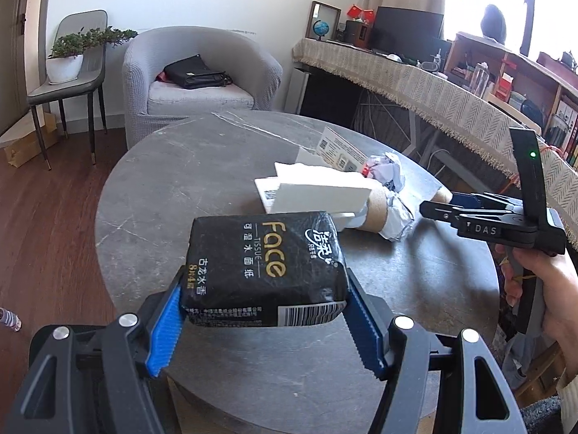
| distance camera to the black tissue pack (inches) | 4 |
| true width of the black tissue pack (inches) | 3 |
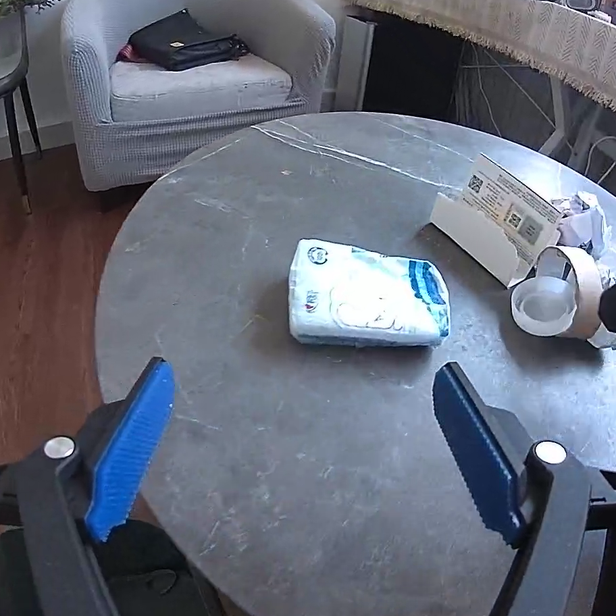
| distance camera to the white-and-blue tissue pack (inches) | 7 |
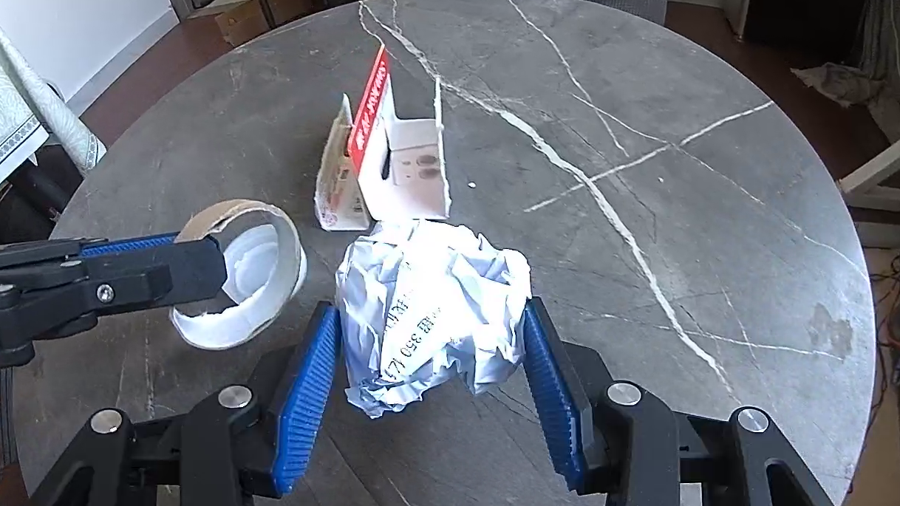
| distance camera to the crumpled white paper ball (inches) | 4 |
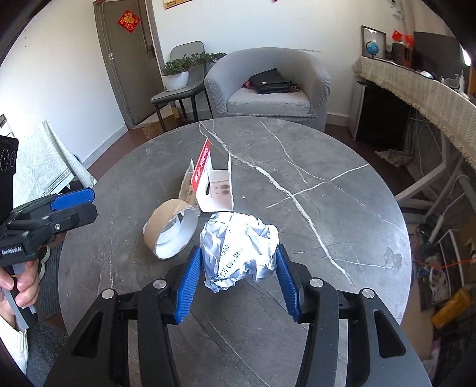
| distance camera to the round grey marble table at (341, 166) (inches) | 9 |
